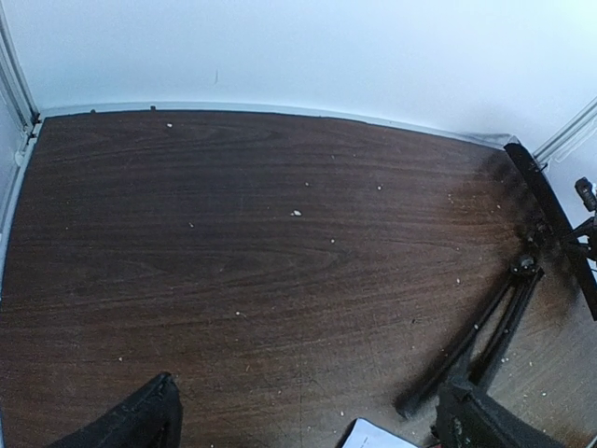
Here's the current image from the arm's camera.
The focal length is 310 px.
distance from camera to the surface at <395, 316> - 36.2 cm
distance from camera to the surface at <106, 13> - 26.4 cm
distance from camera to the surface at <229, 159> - 39.0 cm
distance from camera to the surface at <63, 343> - 23.6 cm
